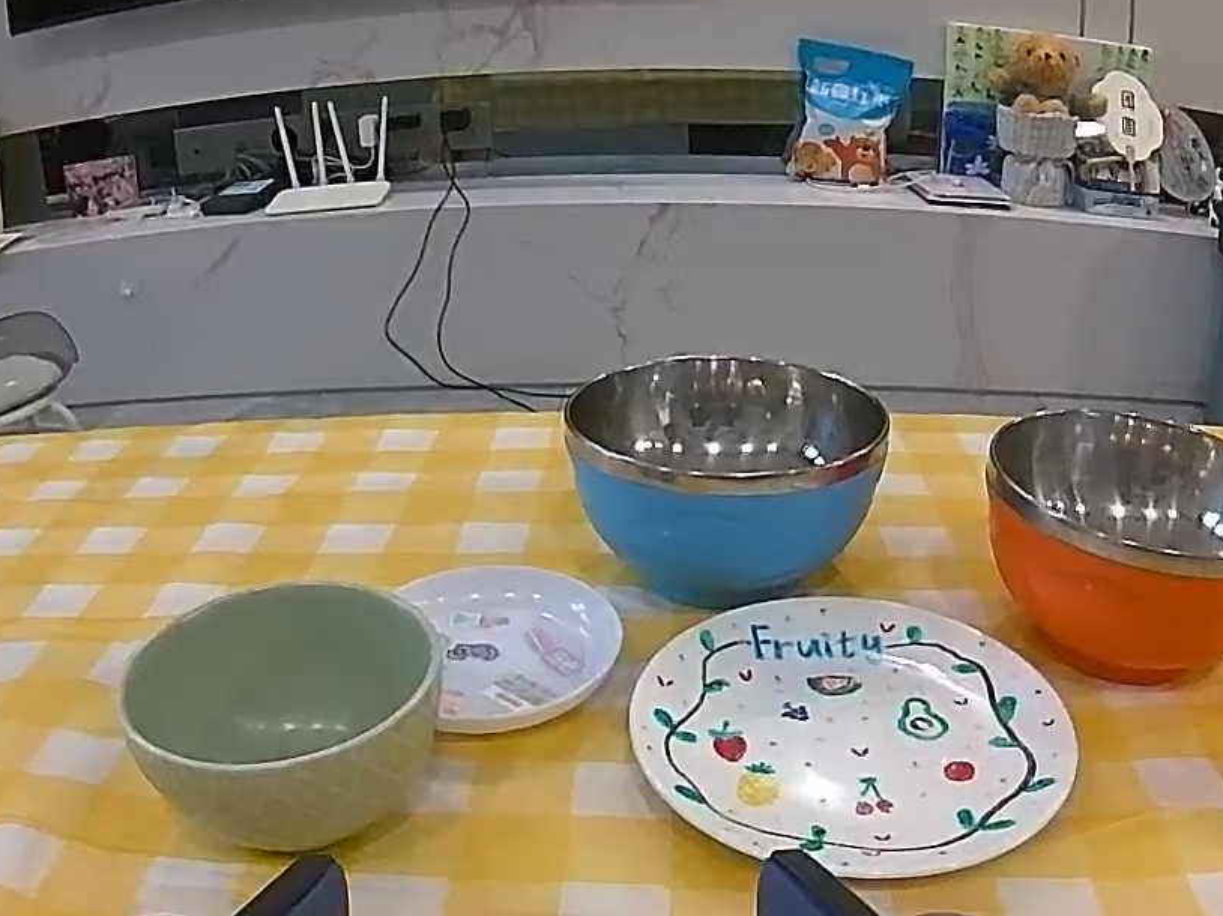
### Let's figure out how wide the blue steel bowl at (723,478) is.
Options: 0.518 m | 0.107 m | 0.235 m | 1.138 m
0.107 m

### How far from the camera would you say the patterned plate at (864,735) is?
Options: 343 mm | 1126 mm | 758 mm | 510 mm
343 mm

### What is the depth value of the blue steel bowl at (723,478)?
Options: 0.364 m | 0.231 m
0.364 m

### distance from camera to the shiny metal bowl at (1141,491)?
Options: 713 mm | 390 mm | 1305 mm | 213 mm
390 mm

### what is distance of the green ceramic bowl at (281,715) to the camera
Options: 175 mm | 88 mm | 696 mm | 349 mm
349 mm

